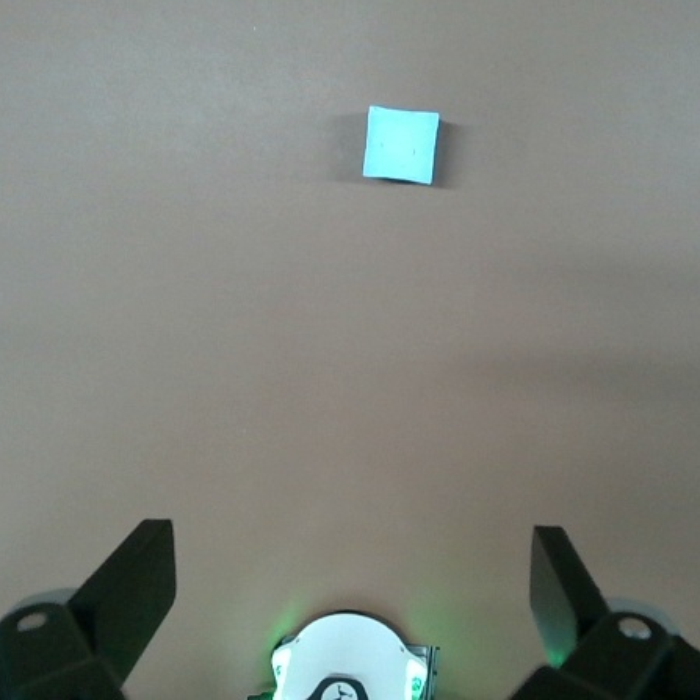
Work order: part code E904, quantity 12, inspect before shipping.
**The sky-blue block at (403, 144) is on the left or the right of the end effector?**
right

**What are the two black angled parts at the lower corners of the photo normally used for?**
They are gripper fingers, used for grasping and holding objects.

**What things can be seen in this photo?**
Light blue square item, black gripper fingers, rounded white device, plain surface

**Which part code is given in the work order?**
The part code given is E904.

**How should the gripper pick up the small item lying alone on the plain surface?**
Gently, by two opposite sides

